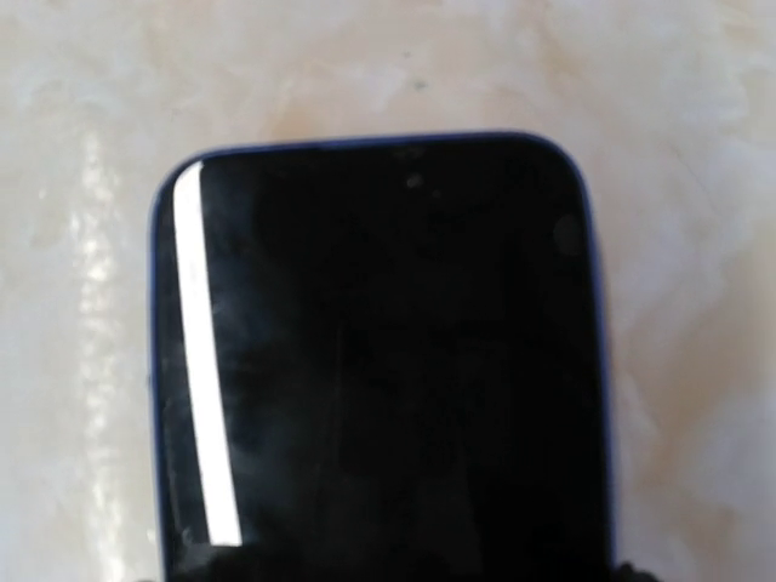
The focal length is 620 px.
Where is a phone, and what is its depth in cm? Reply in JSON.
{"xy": [376, 364], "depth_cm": 9.4}
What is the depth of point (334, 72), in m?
0.119
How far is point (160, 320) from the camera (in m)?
0.095
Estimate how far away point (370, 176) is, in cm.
9.5
